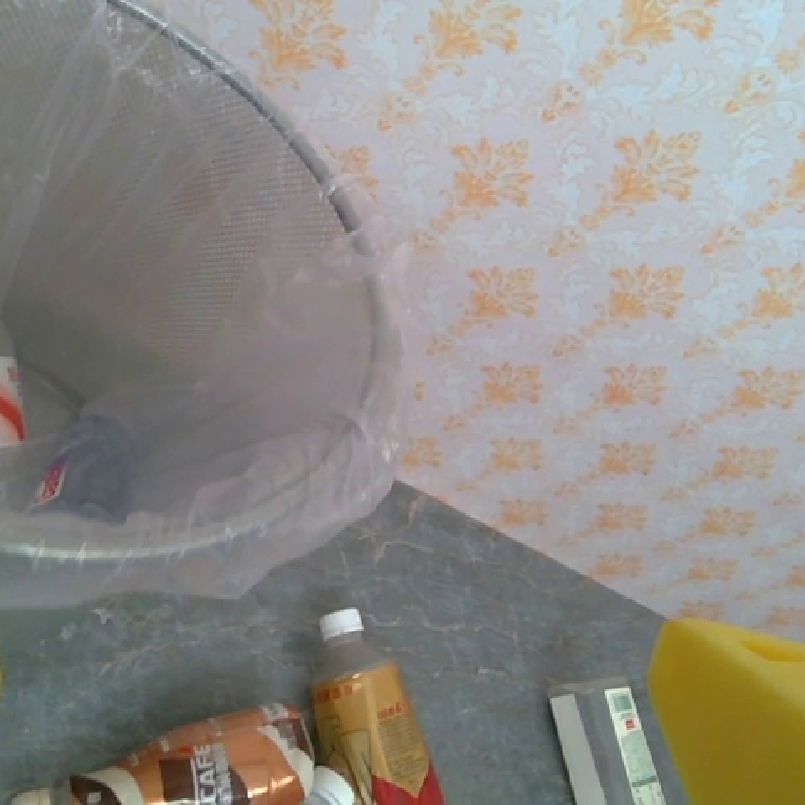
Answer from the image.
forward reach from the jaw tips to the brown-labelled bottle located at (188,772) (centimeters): 16.6
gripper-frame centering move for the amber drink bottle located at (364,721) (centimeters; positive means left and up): -2.9, -30.4
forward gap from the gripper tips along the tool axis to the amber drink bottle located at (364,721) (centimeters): 22.9
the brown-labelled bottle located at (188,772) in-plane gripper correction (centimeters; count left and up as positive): 7.3, -26.7
